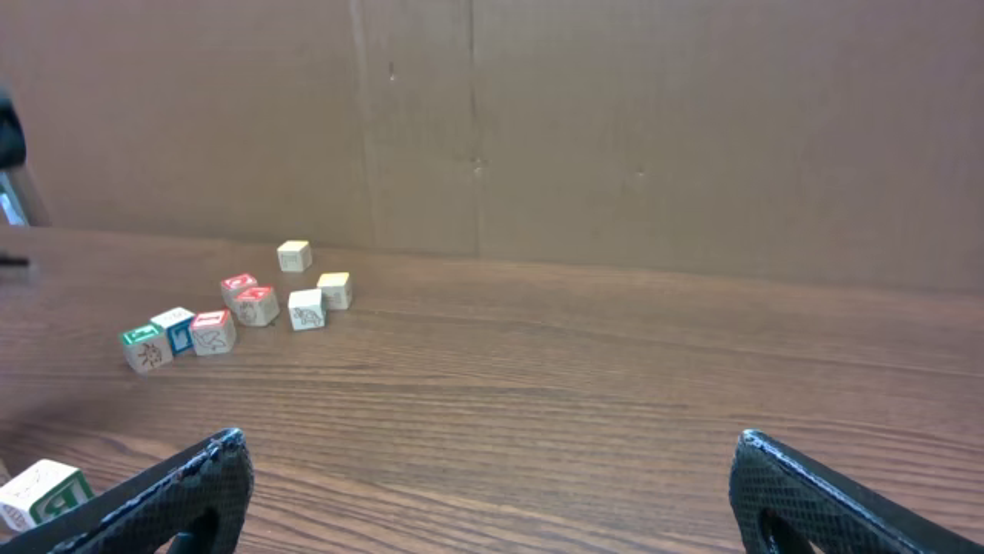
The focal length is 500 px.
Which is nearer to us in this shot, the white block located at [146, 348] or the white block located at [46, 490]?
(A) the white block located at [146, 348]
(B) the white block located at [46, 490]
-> (B)
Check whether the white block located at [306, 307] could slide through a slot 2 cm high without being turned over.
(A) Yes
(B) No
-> (B)
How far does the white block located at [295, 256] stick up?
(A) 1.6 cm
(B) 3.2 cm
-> (B)
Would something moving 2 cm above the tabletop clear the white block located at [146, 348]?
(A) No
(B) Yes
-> (A)
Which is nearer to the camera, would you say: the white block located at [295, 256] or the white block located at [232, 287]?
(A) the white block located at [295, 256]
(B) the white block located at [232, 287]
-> (B)
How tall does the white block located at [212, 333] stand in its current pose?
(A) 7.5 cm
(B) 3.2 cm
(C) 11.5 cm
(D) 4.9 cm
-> (B)
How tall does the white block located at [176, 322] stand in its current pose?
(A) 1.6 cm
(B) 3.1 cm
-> (B)
